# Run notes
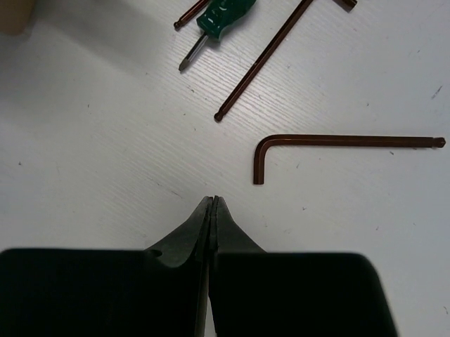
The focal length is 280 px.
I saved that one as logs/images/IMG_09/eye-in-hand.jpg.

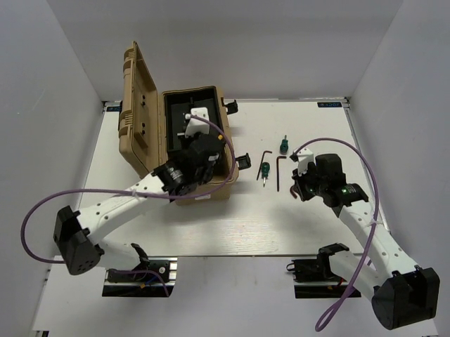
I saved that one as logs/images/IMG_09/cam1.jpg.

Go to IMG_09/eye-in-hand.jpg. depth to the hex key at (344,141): 25.2cm
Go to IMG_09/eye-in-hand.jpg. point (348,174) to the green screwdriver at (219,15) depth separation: 3.6cm
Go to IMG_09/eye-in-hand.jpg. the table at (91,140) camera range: 25.8cm
